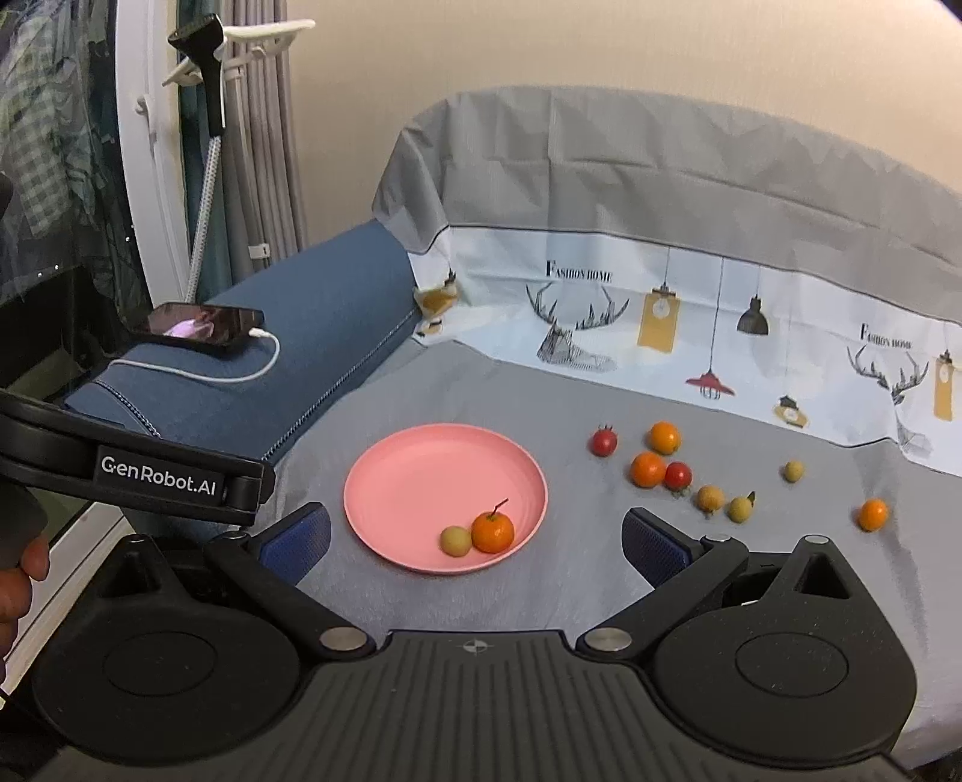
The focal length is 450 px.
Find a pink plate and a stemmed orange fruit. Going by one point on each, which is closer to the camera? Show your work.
Pink plate: pixel (421, 476), depth ≈ 47.4 cm
Stemmed orange fruit: pixel (493, 531), depth ≈ 38.7 cm
Comparison: 38.7 < 47.4
Answer: stemmed orange fruit
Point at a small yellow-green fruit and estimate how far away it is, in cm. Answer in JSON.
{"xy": [456, 540], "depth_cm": 38.8}
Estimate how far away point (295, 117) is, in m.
0.945
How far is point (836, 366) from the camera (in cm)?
58.7
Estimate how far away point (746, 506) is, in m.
0.411
